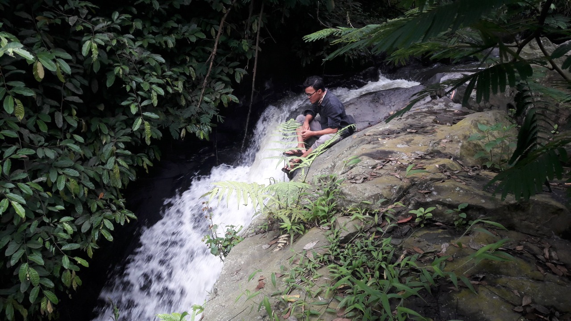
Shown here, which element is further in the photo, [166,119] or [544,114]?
[166,119]

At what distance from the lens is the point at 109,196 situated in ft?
13.9

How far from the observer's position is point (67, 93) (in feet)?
12.3

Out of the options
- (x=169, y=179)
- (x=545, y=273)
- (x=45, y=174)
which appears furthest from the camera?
(x=169, y=179)

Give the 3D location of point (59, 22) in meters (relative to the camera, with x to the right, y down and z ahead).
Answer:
(-2.57, -1.58, 3.47)

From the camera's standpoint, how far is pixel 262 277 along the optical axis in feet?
8.16

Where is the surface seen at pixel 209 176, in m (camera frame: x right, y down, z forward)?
(-1.53, 0.32, 6.14)

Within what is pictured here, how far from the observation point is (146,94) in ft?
14.1

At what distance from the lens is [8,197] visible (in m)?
3.10

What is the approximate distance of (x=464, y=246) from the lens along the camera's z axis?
2070 mm

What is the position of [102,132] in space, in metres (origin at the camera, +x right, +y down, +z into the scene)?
(-2.48, -0.39, 4.14)

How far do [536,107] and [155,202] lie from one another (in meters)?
5.59

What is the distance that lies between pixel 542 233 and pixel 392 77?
6.58 meters

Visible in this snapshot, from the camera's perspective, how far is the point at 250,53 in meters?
5.57

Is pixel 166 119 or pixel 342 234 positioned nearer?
pixel 342 234

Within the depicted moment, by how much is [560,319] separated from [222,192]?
2.14 metres

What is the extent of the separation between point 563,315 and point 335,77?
698cm

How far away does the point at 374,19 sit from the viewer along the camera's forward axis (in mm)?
8227

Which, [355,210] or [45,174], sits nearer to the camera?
[355,210]

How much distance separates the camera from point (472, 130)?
11.4 feet

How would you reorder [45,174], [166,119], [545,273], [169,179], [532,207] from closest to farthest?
[545,273], [532,207], [45,174], [166,119], [169,179]

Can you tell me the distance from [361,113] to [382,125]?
1.63m

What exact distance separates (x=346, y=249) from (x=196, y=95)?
3909 mm
